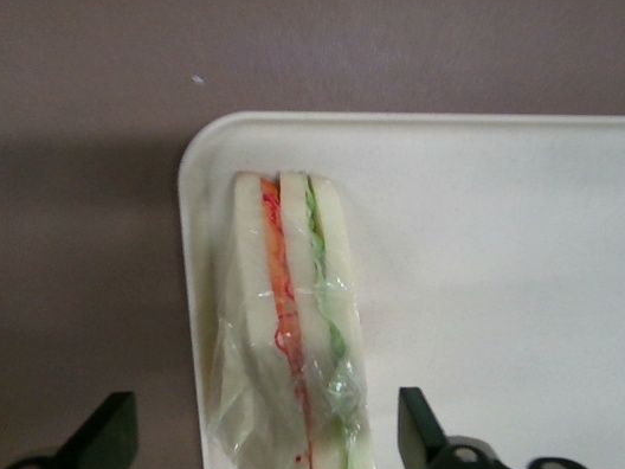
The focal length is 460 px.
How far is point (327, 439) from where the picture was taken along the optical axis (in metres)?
0.175

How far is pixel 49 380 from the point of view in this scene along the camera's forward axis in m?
0.249

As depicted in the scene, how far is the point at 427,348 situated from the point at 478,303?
1.53 inches

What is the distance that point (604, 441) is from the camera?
28.9 cm

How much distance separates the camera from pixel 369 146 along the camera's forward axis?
228 mm

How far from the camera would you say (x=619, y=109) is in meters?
0.235

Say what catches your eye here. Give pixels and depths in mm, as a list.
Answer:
- sandwich (294,347): 181 mm

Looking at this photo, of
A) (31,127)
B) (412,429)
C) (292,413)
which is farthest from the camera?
(31,127)

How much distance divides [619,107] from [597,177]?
38 millimetres

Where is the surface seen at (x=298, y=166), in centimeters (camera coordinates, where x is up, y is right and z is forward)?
(3.3, -0.7, 22.7)

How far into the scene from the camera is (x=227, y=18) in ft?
0.690

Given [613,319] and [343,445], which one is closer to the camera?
[343,445]

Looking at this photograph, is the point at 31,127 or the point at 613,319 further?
the point at 613,319

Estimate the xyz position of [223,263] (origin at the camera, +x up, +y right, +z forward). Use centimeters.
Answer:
(-1.5, -4.5, 23.4)

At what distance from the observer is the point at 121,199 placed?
22.8 centimetres

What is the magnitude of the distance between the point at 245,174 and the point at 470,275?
0.133 m

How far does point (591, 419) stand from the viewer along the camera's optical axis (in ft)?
0.930

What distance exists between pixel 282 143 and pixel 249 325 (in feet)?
0.298
